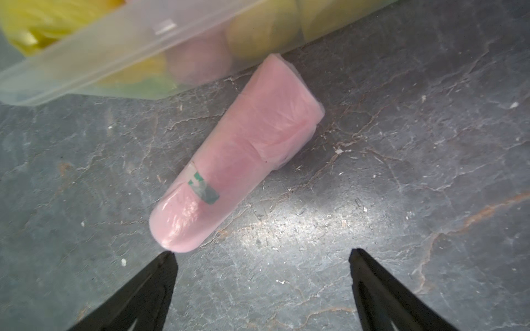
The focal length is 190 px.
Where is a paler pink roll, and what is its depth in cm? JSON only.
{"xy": [265, 127], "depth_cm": 10.8}
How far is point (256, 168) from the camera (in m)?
0.116
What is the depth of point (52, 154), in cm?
19.7
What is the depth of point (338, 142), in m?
0.145
